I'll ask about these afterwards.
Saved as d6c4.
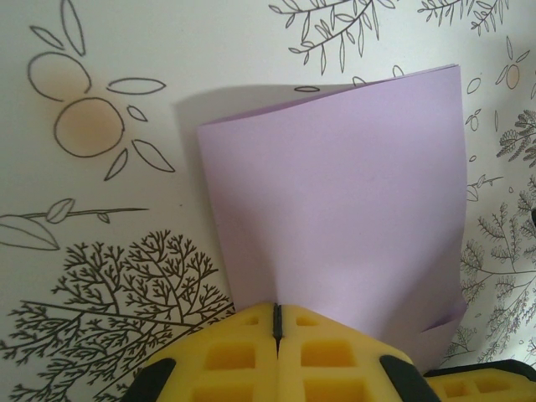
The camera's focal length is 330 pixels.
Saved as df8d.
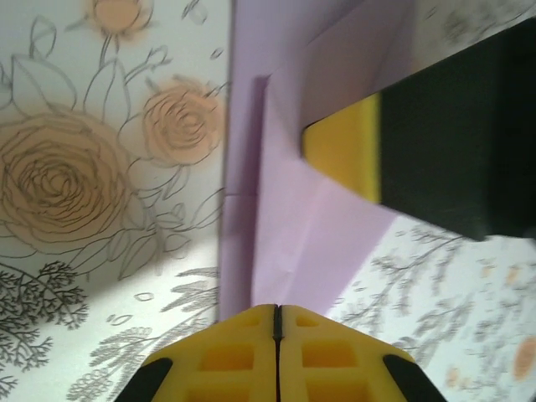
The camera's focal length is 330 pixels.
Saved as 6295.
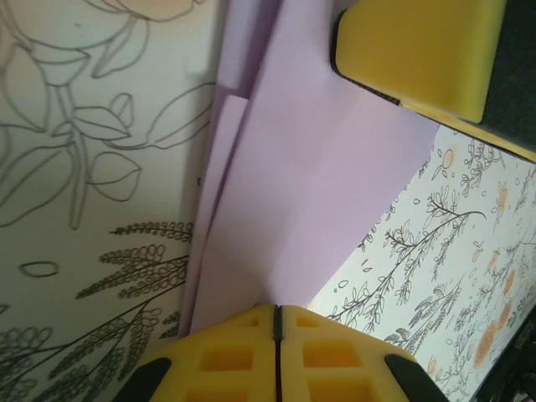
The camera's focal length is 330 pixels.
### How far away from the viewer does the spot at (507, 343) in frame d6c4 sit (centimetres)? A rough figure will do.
17

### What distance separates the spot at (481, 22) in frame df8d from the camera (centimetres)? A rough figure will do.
18

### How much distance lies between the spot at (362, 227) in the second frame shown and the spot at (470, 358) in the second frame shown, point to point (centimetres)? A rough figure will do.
16

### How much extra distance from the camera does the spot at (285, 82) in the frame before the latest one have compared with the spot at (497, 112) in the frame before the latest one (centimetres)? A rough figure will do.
4

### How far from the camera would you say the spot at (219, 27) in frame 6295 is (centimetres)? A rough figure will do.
7

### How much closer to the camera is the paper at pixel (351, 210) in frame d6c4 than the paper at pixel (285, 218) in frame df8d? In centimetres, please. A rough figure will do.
4

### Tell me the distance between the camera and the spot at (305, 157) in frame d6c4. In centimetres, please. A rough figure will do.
9

